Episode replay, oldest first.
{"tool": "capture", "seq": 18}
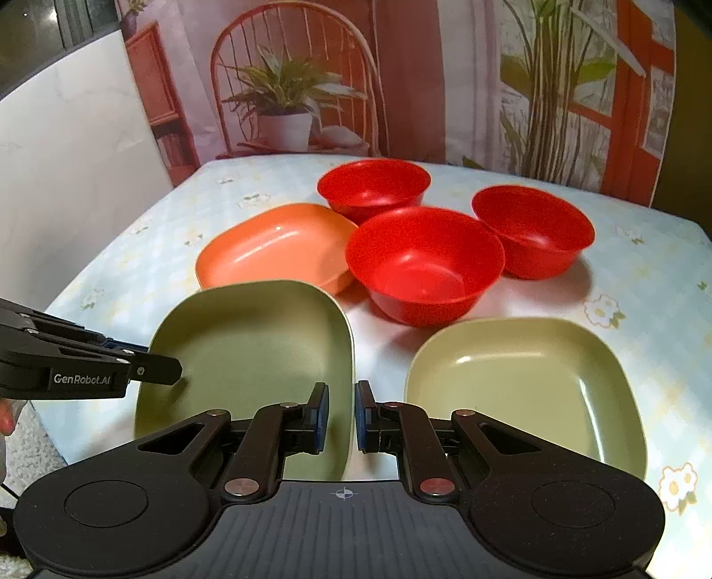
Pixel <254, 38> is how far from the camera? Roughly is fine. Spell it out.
forty-eight centimetres
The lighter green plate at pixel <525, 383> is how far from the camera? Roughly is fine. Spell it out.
nineteen centimetres
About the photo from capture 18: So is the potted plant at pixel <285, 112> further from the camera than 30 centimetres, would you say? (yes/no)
yes
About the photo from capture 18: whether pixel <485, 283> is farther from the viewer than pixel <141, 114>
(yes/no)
no
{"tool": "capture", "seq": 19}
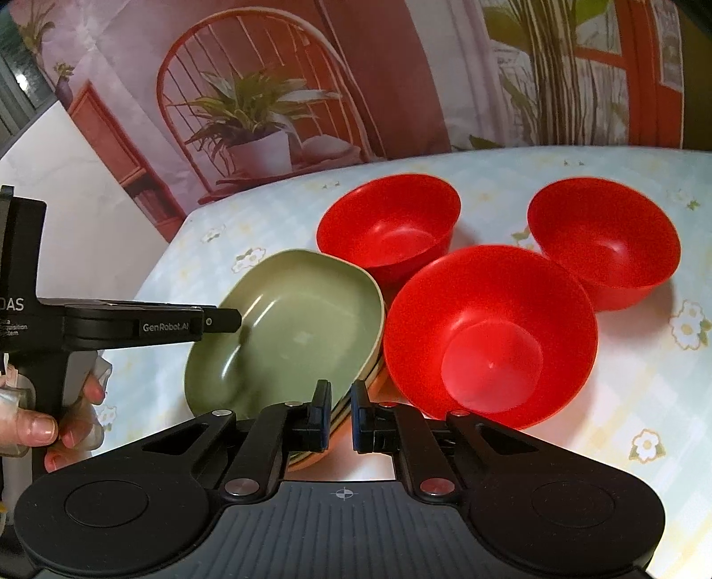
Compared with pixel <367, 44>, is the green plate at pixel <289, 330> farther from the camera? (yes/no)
no
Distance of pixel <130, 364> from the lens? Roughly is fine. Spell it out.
thirty-six centimetres
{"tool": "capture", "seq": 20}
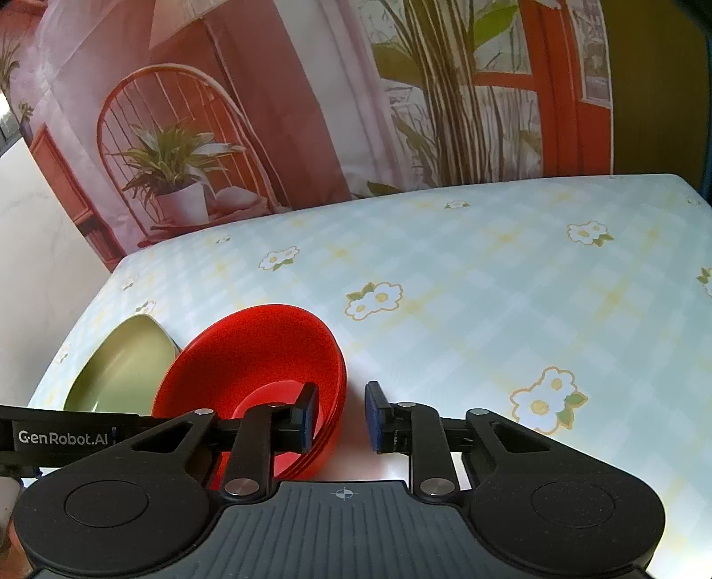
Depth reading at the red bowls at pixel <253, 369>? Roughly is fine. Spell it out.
twenty centimetres
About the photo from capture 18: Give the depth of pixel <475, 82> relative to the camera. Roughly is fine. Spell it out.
forty-one centimetres
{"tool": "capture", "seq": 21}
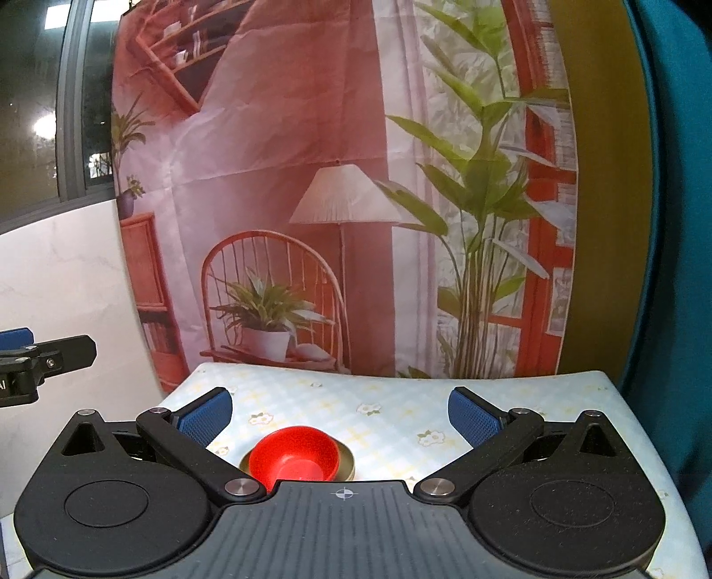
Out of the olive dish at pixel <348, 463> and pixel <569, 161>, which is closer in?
the olive dish at pixel <348, 463>
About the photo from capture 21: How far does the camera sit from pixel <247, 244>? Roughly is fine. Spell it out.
seventy-seven centimetres
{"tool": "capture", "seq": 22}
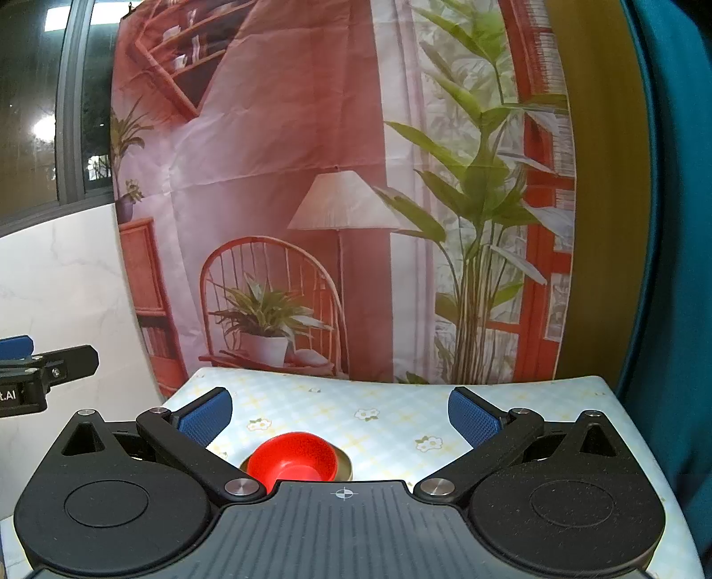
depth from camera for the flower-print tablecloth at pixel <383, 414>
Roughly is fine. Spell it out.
sixty centimetres
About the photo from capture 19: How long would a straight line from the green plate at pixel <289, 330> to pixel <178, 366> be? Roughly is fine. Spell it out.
seventeen centimetres
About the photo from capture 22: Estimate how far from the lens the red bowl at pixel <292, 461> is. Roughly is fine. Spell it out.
forty-five centimetres
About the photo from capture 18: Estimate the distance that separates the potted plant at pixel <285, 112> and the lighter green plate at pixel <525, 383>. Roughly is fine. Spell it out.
sixty-five centimetres
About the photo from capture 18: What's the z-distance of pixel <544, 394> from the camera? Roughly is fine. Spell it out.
nineteen centimetres
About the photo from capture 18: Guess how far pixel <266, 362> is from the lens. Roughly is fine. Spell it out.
nineteen centimetres
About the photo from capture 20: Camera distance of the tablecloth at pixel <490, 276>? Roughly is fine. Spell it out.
twenty-four centimetres
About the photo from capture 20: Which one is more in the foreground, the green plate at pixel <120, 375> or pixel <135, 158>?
the green plate at pixel <120, 375>
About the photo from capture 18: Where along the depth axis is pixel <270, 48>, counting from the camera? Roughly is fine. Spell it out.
forty-nine centimetres
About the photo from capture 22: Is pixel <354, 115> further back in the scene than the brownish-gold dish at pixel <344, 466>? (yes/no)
yes
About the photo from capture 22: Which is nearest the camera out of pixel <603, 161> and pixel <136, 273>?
pixel <603, 161>
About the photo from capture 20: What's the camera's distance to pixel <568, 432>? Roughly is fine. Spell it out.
fourteen centimetres
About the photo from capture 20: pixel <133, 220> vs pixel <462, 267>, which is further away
pixel <133, 220>
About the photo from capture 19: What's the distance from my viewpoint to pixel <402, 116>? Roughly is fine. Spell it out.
forty-four centimetres
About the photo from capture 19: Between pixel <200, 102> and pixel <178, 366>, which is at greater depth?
pixel <200, 102>
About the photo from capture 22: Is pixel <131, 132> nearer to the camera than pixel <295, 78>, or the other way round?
pixel <295, 78>
